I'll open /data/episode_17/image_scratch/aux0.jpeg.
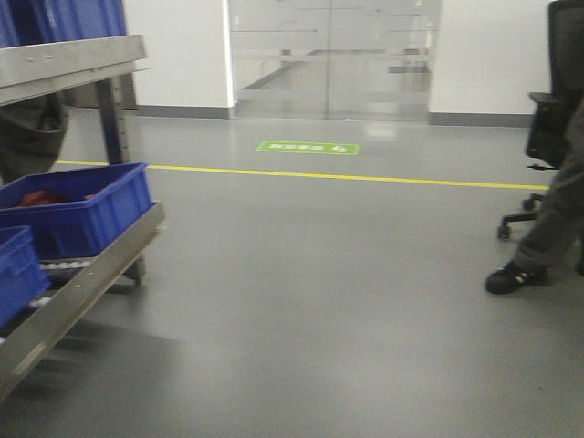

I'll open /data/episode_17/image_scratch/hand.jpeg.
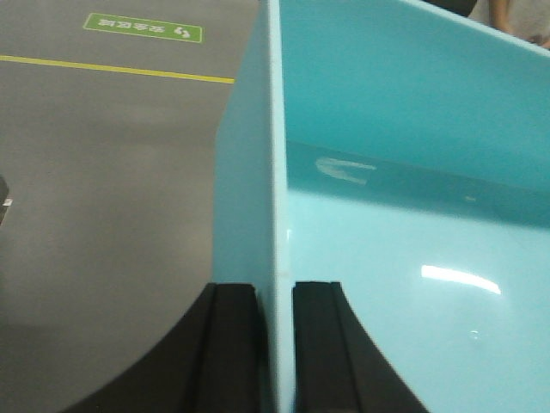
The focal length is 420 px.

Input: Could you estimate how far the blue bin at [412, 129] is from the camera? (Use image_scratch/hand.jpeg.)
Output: Looking through the camera, the blue bin at [412, 129] is about 28.2 centimetres away.
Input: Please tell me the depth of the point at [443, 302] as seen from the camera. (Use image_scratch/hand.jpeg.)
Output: From where the picture was taken, the point at [443, 302] is about 24.4 centimetres away.
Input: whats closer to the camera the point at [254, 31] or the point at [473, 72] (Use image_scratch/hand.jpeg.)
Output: The nearer to the camera, of the point at [254, 31] and the point at [473, 72], is the point at [254, 31].
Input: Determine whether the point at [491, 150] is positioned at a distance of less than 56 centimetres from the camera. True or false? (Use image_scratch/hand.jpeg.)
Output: true
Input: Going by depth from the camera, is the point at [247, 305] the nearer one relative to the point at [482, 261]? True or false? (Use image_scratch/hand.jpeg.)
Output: true
